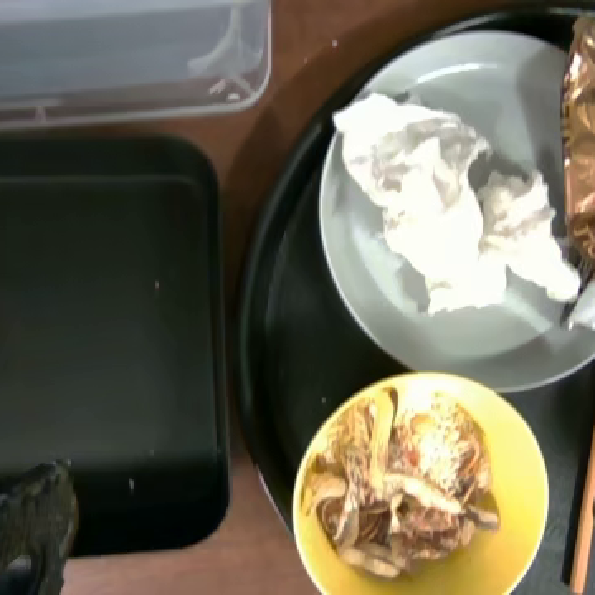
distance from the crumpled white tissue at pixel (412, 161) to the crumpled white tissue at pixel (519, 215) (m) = 0.076
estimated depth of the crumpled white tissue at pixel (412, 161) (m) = 0.264
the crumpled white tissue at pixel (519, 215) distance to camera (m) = 0.298
